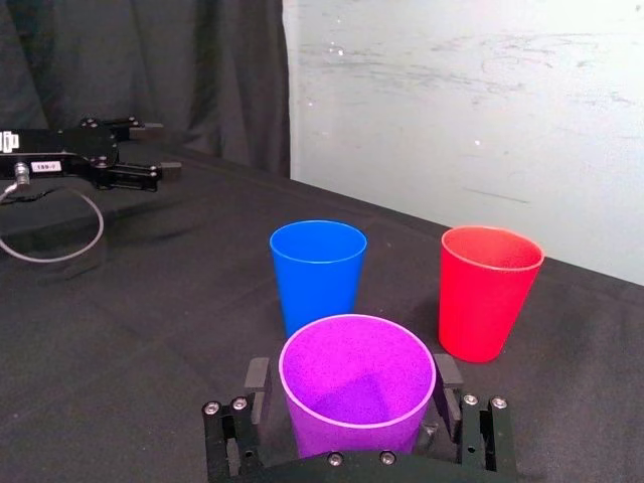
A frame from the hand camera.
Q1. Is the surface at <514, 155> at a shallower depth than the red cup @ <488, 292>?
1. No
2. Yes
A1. 1. No

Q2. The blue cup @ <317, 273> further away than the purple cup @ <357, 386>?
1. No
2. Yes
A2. 2. Yes

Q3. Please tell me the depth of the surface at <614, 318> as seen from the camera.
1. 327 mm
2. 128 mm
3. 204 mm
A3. 1. 327 mm

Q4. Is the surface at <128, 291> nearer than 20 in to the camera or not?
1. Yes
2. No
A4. 1. Yes

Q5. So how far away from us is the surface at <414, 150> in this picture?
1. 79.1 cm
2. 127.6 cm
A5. 1. 79.1 cm

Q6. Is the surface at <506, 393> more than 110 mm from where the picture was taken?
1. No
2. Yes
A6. 2. Yes

